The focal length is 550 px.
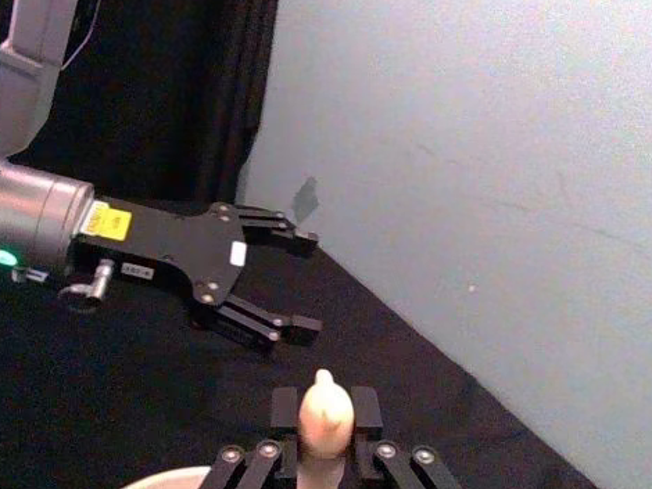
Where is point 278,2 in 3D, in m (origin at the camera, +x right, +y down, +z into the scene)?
(-0.079, -0.401, 0.887)

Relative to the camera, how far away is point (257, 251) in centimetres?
70.5

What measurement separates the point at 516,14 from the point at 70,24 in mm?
421

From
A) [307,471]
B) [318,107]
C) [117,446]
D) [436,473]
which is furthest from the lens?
[318,107]

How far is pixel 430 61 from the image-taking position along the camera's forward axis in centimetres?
59.5

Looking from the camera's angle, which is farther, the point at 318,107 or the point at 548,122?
the point at 318,107

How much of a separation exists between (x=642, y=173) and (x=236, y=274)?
310 mm

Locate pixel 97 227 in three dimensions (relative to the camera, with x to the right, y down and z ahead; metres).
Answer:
(-0.131, -0.010, 0.306)

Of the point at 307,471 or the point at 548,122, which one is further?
the point at 548,122

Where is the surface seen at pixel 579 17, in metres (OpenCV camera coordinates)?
(0.208, -0.188, 0.454)

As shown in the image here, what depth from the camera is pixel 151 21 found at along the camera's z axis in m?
0.848

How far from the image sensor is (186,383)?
1.379 ft

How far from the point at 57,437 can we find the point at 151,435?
5.8cm

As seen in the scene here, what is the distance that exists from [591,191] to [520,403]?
0.642 ft

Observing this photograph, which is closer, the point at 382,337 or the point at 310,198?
the point at 382,337

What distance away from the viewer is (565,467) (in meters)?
0.435

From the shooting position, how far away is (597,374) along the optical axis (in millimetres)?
439

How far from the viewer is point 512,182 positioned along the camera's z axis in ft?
1.664

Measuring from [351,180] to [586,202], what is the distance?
12.79 inches

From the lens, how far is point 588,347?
446 mm

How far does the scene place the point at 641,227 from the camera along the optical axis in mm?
412

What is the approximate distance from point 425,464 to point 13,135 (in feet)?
0.792

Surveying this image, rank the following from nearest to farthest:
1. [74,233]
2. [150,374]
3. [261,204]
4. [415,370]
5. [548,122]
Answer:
[74,233], [150,374], [548,122], [415,370], [261,204]
